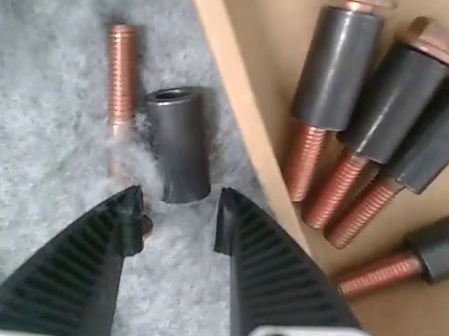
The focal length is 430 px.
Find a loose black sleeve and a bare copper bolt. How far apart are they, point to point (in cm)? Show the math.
Loose black sleeve: pixel (178, 141), depth ~ 13.4 cm
Bare copper bolt: pixel (121, 83), depth ~ 13.7 cm
Difference in the image plane ~ 2.6 cm
Depth difference = 13.7 - 13.4 = 0.3 cm
Straight-line distance = sqrt(difference in the image plane**2 + depth difference**2) = sqrt(2.6**2 + 0.3**2) = 2.6 cm
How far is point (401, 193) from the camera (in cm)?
16.3
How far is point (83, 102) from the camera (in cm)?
14.4
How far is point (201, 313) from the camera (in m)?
0.171
